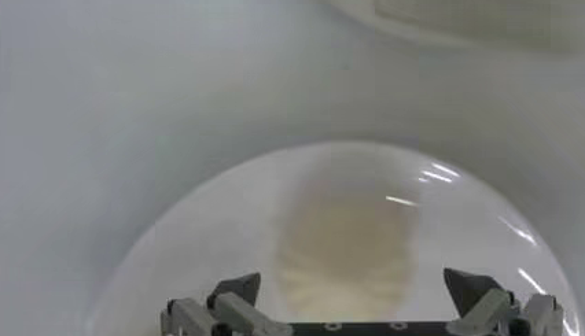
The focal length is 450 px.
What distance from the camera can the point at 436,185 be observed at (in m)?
0.271

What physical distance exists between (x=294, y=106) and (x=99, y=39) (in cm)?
12.6

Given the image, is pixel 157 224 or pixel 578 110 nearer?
pixel 157 224

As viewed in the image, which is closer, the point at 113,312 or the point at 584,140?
the point at 113,312

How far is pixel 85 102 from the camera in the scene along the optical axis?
28.8 centimetres

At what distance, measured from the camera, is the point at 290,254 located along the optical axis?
0.279 metres

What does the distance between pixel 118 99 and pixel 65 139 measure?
0.131 feet

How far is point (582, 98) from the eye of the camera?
290mm

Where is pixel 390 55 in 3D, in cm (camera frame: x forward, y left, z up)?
(29.0, -6.4, 7.3)

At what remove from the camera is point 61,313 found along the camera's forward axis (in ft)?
0.935

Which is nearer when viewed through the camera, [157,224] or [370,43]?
[157,224]

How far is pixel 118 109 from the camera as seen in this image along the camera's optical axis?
288 mm

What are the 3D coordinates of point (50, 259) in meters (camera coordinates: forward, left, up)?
(0.286, 0.146, -0.056)

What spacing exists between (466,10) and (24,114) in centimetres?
28.5

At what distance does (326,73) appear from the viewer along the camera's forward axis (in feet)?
0.949

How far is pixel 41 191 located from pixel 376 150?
20.4 centimetres

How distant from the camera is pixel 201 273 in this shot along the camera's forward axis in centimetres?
27.5

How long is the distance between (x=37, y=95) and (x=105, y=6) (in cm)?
6.8

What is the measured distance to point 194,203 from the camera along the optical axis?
0.265 metres

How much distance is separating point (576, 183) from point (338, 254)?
0.554ft

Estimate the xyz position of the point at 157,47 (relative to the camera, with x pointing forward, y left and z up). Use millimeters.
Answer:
(289, 83, 74)
